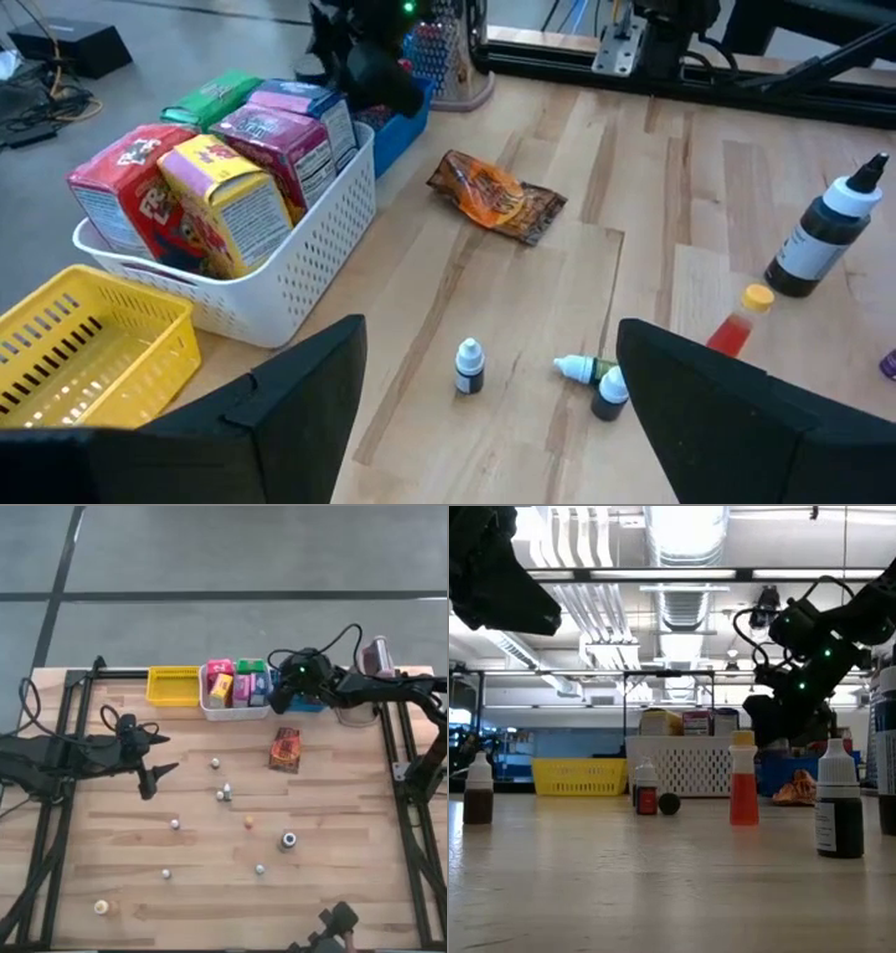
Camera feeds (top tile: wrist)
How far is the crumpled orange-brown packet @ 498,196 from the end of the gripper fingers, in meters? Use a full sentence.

The separation between the fingertips and the crumpled orange-brown packet @ 498,196 measures 0.330 m.

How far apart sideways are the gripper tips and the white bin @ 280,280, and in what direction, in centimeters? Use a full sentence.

Compared with the fingertips, the white bin @ 280,280 sits off to the side by 12.4 cm to the left.

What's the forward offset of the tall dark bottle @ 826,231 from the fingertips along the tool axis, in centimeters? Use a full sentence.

In the pointing direction, the distance still to close between the jaws and the tall dark bottle @ 826,231 is 20.2 cm.

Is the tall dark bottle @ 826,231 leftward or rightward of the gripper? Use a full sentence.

To grasp the tall dark bottle @ 826,231, the jaws have to slide right.

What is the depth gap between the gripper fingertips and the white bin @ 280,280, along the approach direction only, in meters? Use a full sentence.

Projected onto the approach axis, the distance from the fingertips to the white bin @ 280,280 comes to 0.180 m.

